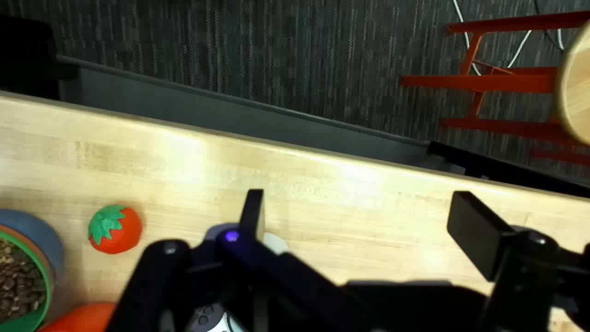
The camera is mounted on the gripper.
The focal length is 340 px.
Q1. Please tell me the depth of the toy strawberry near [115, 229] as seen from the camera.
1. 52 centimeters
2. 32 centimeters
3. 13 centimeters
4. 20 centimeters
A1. 2

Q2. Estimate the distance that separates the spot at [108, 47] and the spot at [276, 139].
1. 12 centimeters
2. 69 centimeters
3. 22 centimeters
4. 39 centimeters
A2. 2

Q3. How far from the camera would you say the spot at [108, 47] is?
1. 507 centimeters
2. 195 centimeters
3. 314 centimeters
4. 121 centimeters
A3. 4

